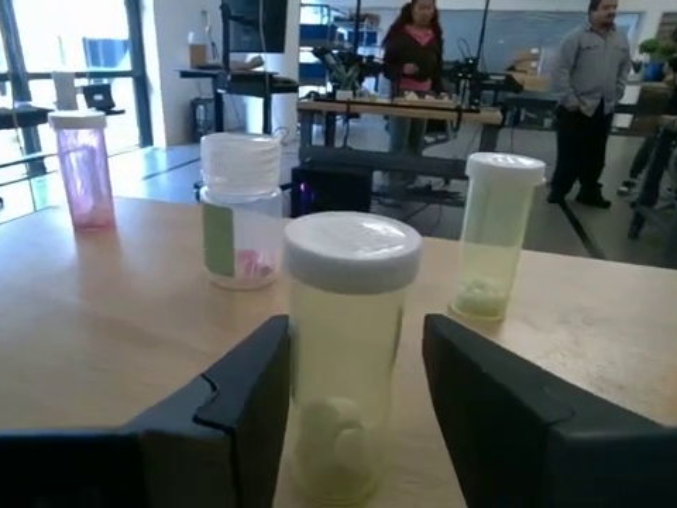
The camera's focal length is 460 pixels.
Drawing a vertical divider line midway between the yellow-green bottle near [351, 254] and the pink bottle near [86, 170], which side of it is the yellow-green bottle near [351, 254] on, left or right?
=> right
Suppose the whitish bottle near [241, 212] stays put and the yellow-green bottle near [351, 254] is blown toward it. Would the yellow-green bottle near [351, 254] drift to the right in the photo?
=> no
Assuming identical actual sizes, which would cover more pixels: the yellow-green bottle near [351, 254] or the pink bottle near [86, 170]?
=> the yellow-green bottle
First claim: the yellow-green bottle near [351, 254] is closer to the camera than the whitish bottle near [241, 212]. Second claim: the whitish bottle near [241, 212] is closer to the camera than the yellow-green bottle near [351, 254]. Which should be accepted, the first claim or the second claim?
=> the first claim
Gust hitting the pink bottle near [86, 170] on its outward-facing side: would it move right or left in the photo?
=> right
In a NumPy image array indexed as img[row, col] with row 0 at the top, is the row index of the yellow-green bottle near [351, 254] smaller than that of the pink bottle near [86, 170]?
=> no
